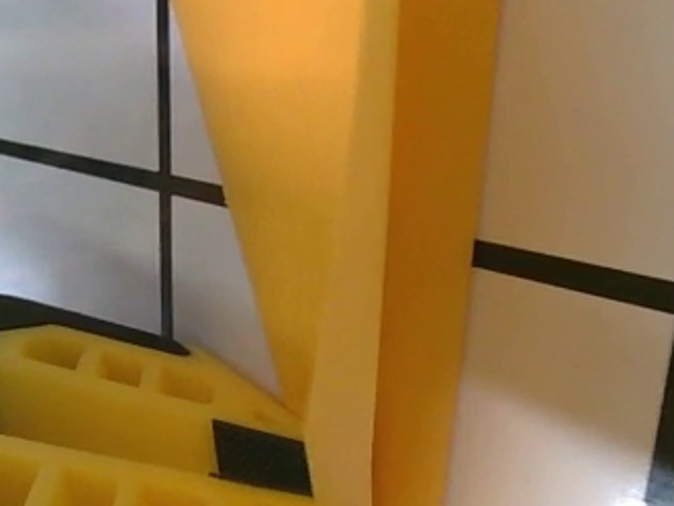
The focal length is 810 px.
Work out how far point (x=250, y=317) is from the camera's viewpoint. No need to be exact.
Estimated at 15 cm.
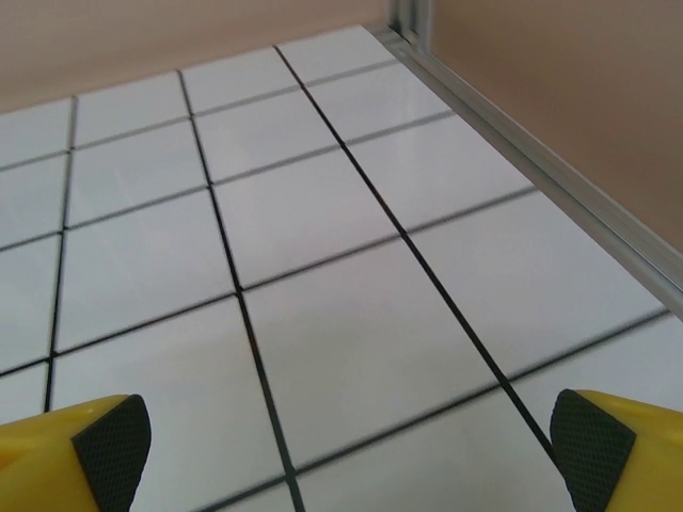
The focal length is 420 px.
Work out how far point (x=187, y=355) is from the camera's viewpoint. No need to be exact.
Estimated at 21 cm.
